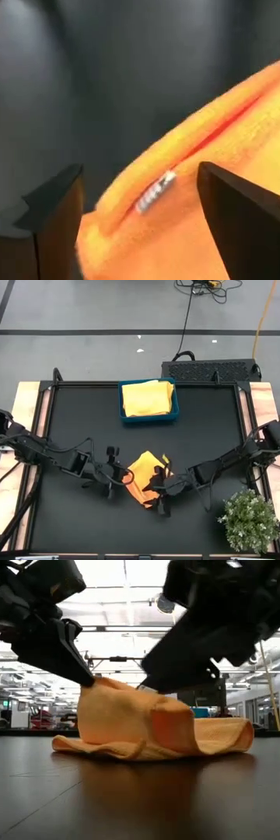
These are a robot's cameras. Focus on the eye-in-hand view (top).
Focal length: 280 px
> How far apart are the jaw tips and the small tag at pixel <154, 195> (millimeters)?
Measured from the fingertips, the small tag at pixel <154, 195> is 17mm away.
